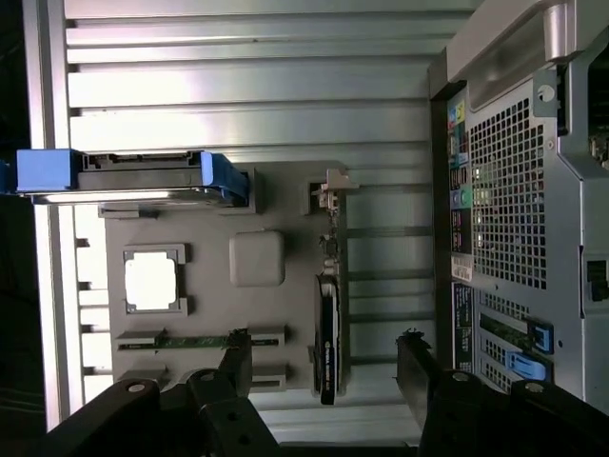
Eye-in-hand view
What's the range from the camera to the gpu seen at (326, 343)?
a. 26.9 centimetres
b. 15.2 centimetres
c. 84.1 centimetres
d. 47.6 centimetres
a.

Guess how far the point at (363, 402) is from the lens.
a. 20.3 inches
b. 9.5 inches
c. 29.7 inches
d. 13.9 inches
d.

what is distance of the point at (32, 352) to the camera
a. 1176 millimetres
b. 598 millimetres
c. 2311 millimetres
a.

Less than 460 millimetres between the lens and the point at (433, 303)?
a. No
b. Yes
b.

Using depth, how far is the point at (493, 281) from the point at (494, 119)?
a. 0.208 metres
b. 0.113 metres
b.

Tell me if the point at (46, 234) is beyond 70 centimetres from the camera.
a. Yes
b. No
b.

